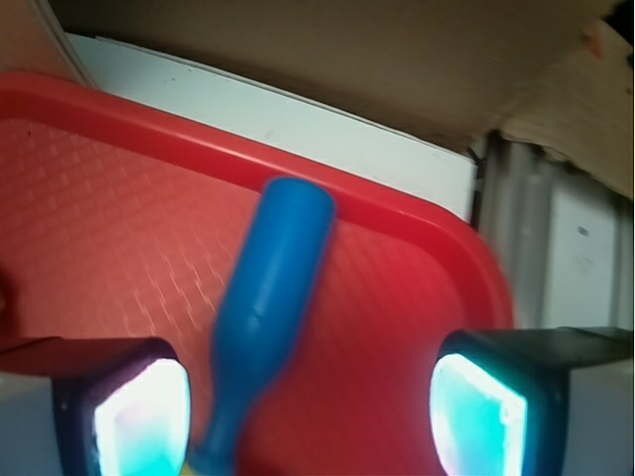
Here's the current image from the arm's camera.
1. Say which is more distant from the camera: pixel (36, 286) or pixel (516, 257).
Pixel (516, 257)
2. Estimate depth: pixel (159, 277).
About 144 mm
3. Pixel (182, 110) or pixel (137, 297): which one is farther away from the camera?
Pixel (182, 110)
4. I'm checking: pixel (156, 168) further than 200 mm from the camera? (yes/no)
No
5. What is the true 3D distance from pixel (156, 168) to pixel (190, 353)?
About 87 mm
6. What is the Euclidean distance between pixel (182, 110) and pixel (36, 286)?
About 106 mm
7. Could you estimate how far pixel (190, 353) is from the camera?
About 139 mm
